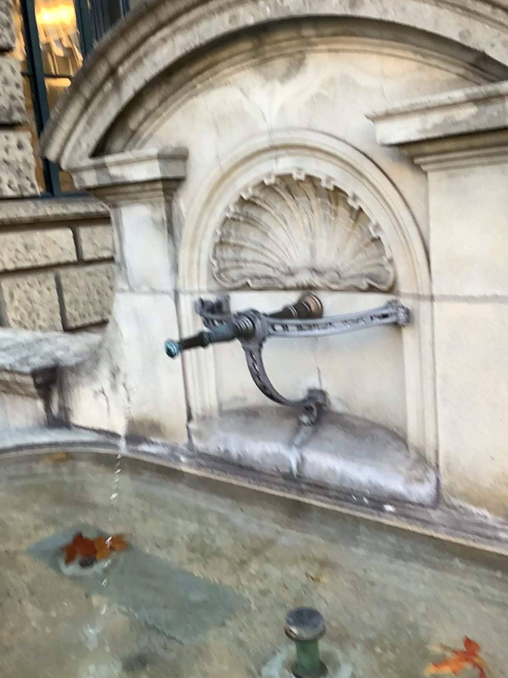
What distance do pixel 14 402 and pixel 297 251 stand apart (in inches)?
59.7

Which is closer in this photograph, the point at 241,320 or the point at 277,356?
the point at 241,320

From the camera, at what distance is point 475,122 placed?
146cm

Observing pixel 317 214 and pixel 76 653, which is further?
pixel 317 214

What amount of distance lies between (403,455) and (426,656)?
1.97 ft

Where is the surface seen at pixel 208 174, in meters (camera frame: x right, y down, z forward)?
(-0.14, -0.50, 2.14)

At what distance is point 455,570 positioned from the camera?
5.88 feet

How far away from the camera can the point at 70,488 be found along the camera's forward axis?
9.54ft

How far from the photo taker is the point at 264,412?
2.22m

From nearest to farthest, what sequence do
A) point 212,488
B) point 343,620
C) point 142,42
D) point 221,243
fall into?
point 343,620 < point 142,42 < point 221,243 < point 212,488

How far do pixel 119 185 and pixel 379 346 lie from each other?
101cm

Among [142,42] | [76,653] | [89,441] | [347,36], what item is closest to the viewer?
[76,653]

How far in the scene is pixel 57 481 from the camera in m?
2.95

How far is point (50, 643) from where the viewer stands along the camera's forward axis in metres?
1.48

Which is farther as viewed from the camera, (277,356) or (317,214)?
(277,356)

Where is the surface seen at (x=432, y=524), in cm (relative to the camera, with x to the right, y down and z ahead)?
(47, 48, 182)

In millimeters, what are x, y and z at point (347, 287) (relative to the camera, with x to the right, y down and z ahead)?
(267, -149, 2009)

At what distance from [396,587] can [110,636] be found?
715 mm

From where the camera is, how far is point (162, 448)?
2.48 metres

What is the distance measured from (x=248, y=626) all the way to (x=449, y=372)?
1.10m

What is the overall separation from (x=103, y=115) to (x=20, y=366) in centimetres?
116

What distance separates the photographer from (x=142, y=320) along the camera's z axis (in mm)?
2420

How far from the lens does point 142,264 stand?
2354 millimetres
